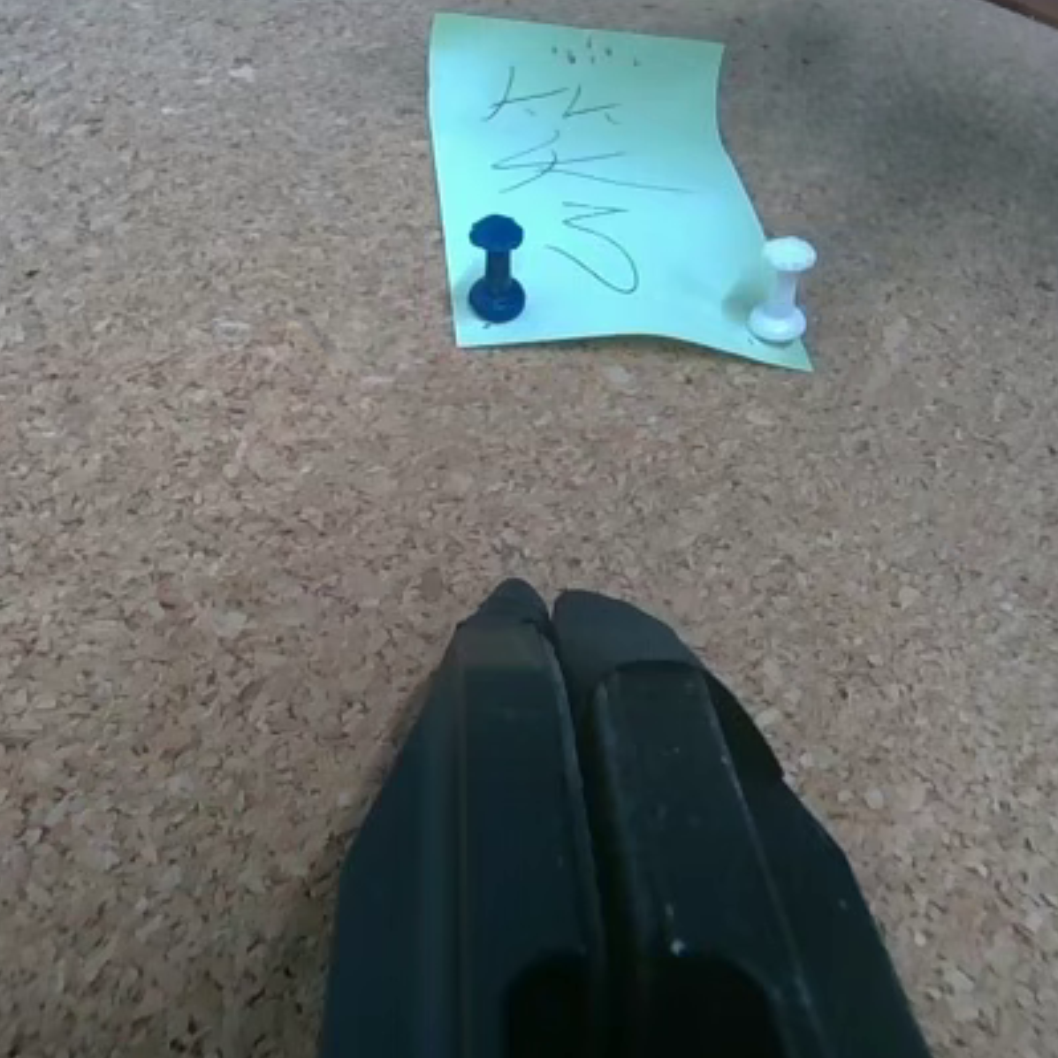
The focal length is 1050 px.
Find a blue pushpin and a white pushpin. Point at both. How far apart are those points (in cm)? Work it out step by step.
Blue pushpin: pixel (497, 269), depth ~ 13.3 cm
White pushpin: pixel (780, 290), depth ~ 14.0 cm
Gap across the image ~ 3.8 cm
Depth gap = 14.0 - 13.3 = 0.7 cm
Distance = sqrt(gap across the image**2 + depth gap**2) = sqrt(3.8**2 + 0.7**2) = 3.9 cm
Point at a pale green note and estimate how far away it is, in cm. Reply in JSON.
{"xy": [587, 178], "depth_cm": 16.4}
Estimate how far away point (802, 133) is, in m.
0.18
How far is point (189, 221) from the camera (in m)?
0.14
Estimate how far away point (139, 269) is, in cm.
13.4
